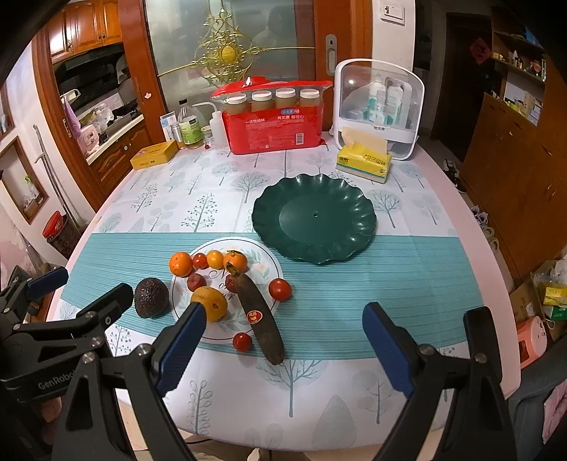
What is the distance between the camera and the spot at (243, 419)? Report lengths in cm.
Around 21.3 centimetres
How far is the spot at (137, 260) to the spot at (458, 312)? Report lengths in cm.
Around 64.0 centimetres
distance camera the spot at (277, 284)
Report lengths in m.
Around 0.314 metres
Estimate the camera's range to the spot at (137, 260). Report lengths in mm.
Around 390 millimetres
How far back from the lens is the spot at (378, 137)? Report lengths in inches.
Around 19.7 inches
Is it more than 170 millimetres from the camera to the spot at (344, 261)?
Yes
